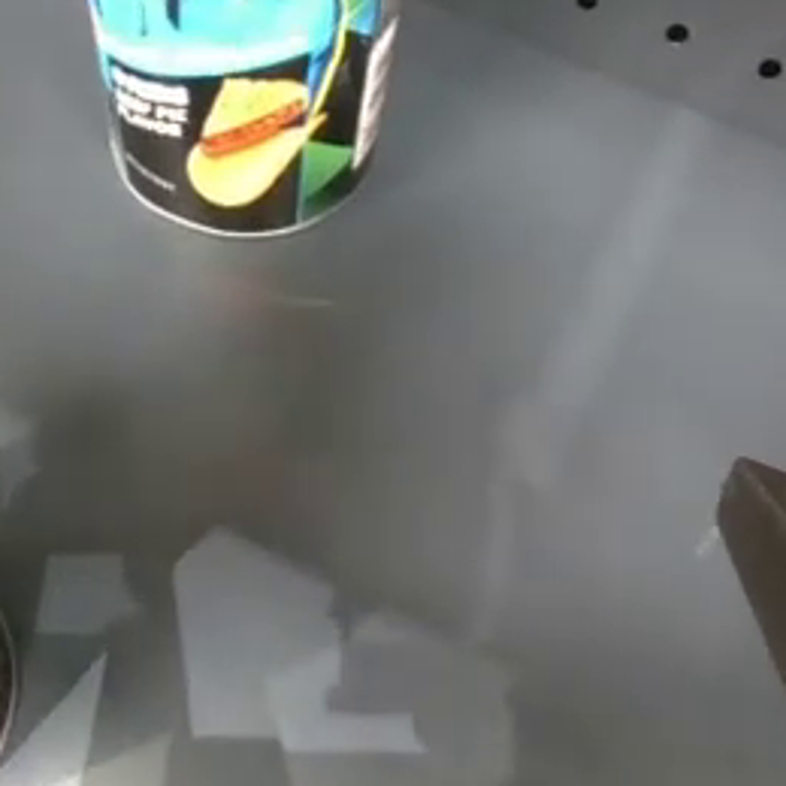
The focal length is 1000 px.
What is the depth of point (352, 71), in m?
0.20
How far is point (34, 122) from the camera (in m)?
0.27
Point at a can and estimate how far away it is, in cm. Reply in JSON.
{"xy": [240, 49], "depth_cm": 18.5}
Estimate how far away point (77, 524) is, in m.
0.22
